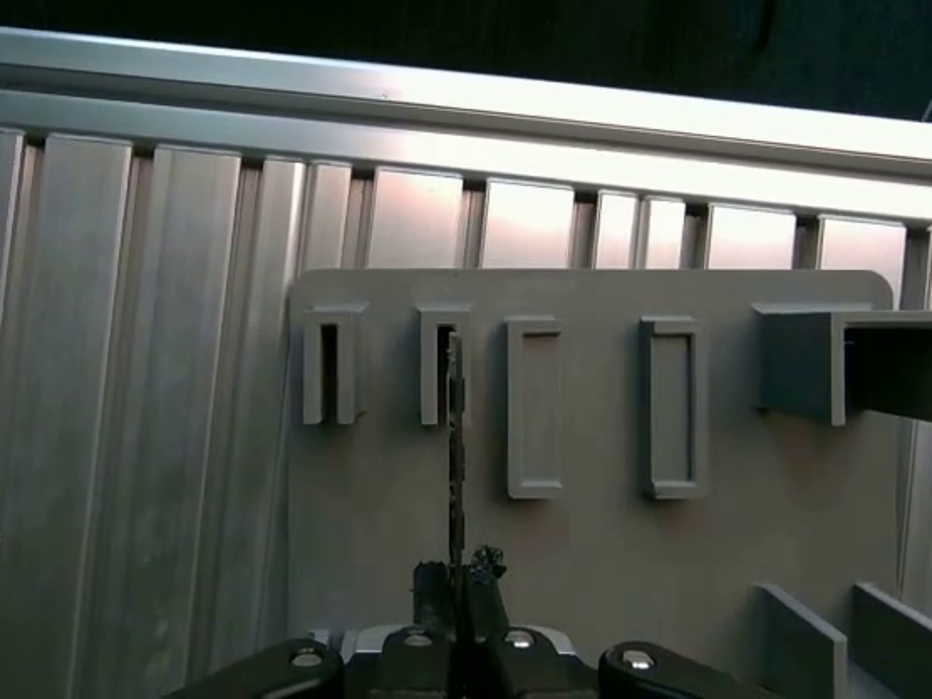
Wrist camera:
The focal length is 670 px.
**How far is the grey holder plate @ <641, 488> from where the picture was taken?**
22.4 cm

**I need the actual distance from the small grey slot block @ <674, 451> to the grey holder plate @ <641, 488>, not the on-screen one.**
1.9 cm

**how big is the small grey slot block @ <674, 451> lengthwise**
5.9 cm

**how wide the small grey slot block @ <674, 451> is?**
2.0 cm

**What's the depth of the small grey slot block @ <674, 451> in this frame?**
21.5 cm

